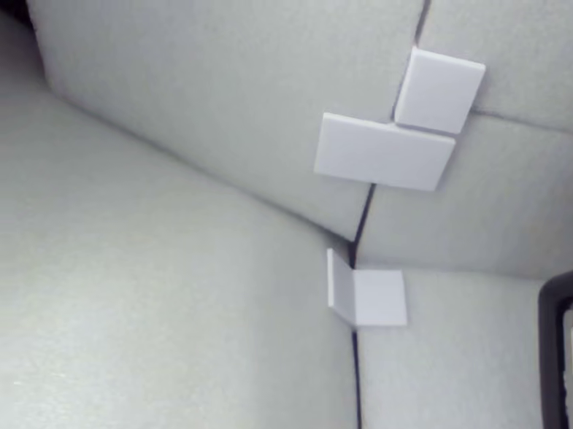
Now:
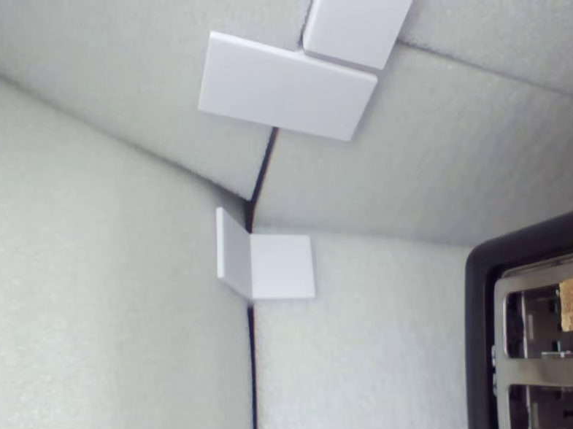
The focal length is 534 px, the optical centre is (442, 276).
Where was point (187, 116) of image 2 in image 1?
[309, 179]
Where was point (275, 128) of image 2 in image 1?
[373, 184]
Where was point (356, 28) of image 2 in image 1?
[440, 105]
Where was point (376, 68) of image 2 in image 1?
[454, 133]
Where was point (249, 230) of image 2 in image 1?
[352, 267]
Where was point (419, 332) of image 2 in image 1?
[498, 357]
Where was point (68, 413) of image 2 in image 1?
[222, 413]
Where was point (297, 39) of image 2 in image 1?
[390, 114]
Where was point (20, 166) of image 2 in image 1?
[186, 223]
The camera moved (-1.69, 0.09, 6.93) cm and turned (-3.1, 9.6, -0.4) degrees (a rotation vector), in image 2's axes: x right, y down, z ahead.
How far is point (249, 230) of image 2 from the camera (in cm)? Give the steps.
Match in image 1: (352, 267)
Lens distortion: small
With the camera's turn undone = (352, 267) rotated by (3.1, -9.6, 0.4) degrees = (256, 236)
Shift in x = 256 - 249 = 7 px, too small to triangulate
Depth by eye ≈ 57.9 cm
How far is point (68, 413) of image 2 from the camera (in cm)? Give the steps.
Match in image 1: (222, 413)
Lens distortion: small
With the camera's turn undone = (222, 413) rotated by (3.1, -9.6, 0.4) degrees = (111, 391)
Shift in x = 111 - 68 = 43 px
Pixels from centre = 111 - 442 = -331 px
Depth = (focal length * move right - pixels from centre * move ahead) / shift = (534 * (-1.69) - (-331) * 6.93) / 43 = (-902.46 - (-2293.83)) / 43 = 1391.37 / 43 = 32.4 cm
